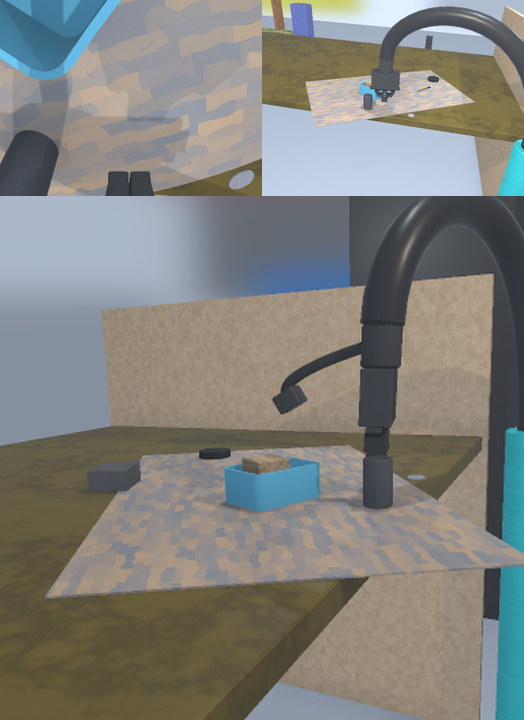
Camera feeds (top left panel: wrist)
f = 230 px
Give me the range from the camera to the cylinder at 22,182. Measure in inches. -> 3.8in from the camera.
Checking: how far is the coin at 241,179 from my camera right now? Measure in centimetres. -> 16.4cm, roughly.
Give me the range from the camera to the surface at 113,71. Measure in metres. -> The depth is 0.111m.
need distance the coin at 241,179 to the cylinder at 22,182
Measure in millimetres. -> Around 162mm, point to point.
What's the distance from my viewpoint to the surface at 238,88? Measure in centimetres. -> The surface at 238,88 sits about 11.9cm away.
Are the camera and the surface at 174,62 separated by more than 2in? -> Yep
